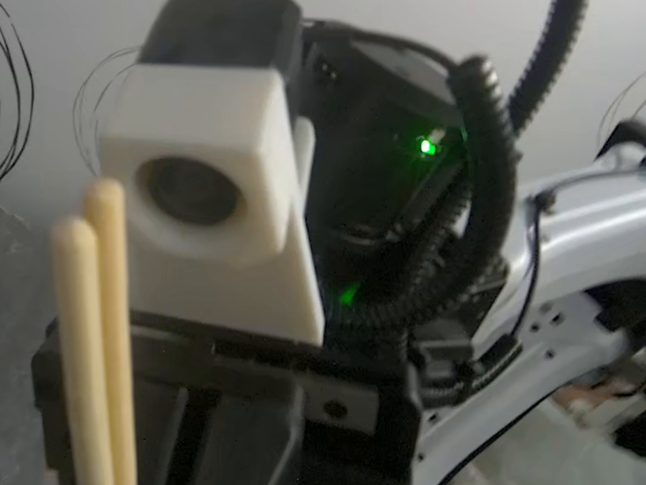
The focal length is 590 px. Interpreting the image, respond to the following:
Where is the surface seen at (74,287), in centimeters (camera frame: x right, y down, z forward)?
(-2.6, 0.5, 5.9)

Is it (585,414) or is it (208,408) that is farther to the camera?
(585,414)

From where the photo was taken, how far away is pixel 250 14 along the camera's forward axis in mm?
117

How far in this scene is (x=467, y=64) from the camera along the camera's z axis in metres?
0.156

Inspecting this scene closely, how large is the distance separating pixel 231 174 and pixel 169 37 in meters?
0.032

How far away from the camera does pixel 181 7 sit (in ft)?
0.383

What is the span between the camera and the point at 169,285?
13.4 cm

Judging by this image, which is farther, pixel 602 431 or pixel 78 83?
pixel 602 431

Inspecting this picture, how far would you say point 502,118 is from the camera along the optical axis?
159mm

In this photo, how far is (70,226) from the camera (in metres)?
0.057

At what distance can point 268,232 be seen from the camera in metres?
0.109

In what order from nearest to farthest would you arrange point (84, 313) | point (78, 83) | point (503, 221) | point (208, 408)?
point (84, 313) → point (208, 408) → point (503, 221) → point (78, 83)

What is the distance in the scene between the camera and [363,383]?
16.2 centimetres

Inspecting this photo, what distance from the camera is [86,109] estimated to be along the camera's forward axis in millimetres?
661

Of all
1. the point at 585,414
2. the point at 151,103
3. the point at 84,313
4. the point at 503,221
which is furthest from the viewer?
the point at 585,414

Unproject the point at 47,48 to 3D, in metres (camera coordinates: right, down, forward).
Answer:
(-0.321, -0.215, 0.628)

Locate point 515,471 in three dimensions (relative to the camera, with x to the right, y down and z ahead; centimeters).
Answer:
(21.5, 25.8, 84.3)

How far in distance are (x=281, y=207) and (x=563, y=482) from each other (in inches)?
31.20

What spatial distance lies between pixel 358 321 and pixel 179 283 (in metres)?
0.065

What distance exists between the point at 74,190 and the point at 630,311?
56.0cm

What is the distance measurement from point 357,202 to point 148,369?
0.091m

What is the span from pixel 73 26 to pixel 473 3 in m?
0.439

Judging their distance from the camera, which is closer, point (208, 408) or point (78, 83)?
point (208, 408)
